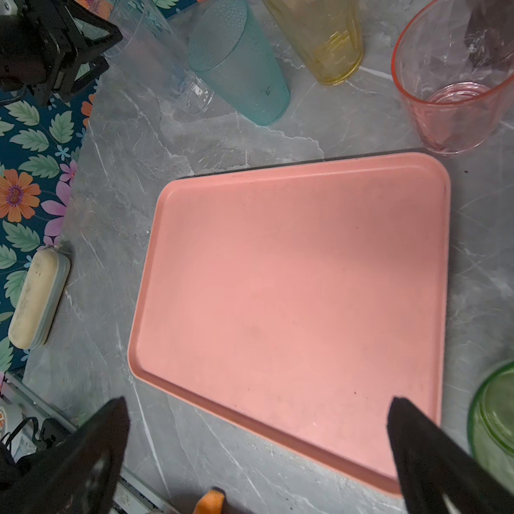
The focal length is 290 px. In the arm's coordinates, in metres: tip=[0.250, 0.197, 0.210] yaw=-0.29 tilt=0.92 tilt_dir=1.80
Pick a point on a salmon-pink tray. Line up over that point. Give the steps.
Salmon-pink tray: at (293, 289)
Going straight down, the gripper lands at: (374, 371)
Error right in the picture: about -0.072 m
Error up in the picture: about 0.074 m
Picture right, in the arm's axes = (cos(yaw), sin(yaw)) = (cos(-0.29), sin(-0.29)) = (0.958, -0.286)
Picture up, in the arm's axes = (-sin(yaw), cos(yaw)) = (0.286, 0.958)
Move = error right * picture right + error up * picture up = -0.072 * (0.958, -0.286) + 0.074 * (0.286, 0.958) = (-0.048, 0.091) m
Goal = tip + move = (0.250, 0.197) + (-0.048, 0.091) = (0.202, 0.288) m
Distance to move = sqrt((-0.048)^2 + 0.091^2) = 0.103 m
Lined up before moving (within 0.02 m)? 0.103 >= 0.02, so no
